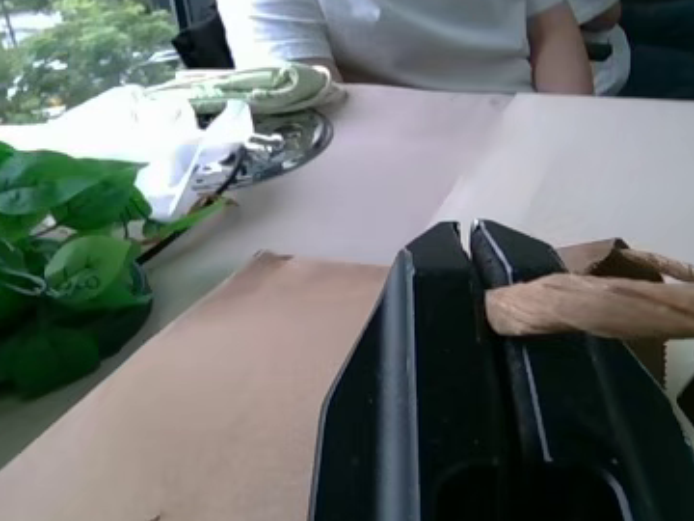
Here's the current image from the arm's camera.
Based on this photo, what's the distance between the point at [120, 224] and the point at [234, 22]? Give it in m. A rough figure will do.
Around 0.44 metres.
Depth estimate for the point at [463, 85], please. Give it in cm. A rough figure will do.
Maybe 91 centimetres.
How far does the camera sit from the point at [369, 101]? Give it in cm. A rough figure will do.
The camera is 77 centimetres from the point at [369, 101].
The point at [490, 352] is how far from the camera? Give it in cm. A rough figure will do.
Estimated at 7 centimetres.
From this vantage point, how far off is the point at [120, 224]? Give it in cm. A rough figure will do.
Roughly 48 centimetres.
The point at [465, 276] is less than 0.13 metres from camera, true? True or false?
true
